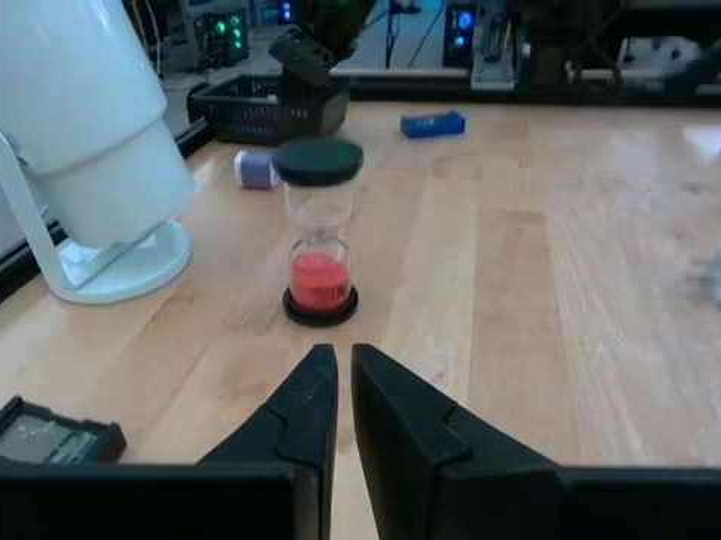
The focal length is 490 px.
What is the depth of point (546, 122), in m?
0.533
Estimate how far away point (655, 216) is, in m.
0.355
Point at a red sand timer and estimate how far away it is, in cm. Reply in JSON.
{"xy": [317, 162], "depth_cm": 23.4}
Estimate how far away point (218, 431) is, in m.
0.227
